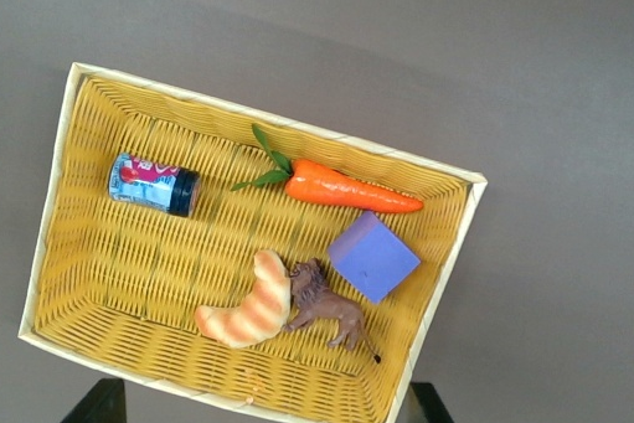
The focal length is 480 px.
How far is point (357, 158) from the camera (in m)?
0.449
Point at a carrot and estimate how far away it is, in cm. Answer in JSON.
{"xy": [315, 184], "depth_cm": 47.0}
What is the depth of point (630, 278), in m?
0.528
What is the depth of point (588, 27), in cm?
47.8
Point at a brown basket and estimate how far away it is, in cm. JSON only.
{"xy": [122, 277], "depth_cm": 52.0}
